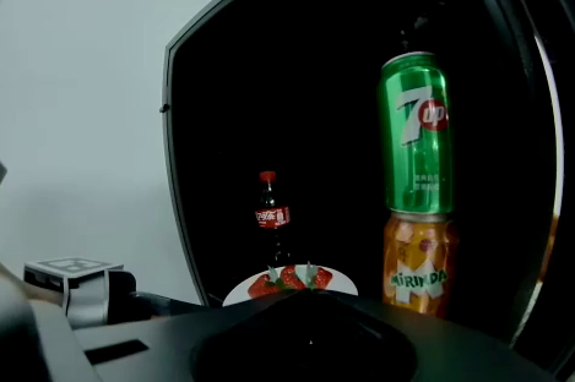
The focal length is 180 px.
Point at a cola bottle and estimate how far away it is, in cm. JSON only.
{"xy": [272, 216], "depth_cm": 28.5}
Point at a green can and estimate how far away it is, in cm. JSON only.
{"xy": [412, 91], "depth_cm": 8.5}
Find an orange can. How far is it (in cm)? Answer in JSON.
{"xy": [419, 244], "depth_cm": 10.6}
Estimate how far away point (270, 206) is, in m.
0.29
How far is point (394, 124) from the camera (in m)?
0.10
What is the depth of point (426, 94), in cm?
8.2
